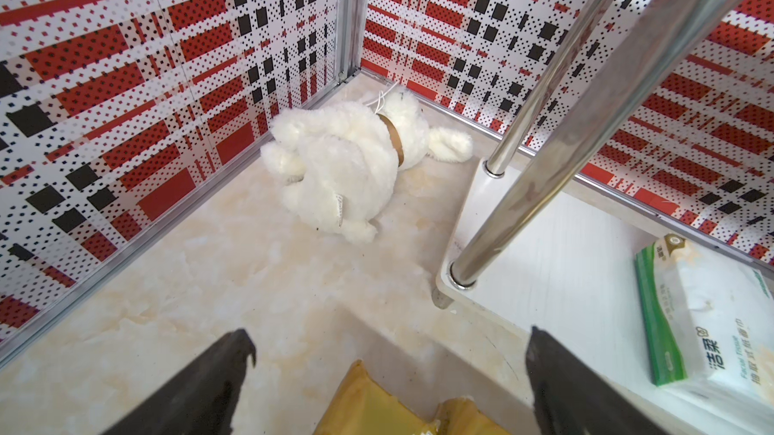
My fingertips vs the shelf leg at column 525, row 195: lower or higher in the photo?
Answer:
Lower.
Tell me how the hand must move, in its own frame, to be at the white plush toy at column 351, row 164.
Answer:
Left by 3.2 cm, down by 3.3 cm, forward by 21.3 cm.
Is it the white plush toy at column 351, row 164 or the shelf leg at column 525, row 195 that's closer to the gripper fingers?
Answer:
The shelf leg.
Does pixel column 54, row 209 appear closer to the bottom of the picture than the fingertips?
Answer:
No.
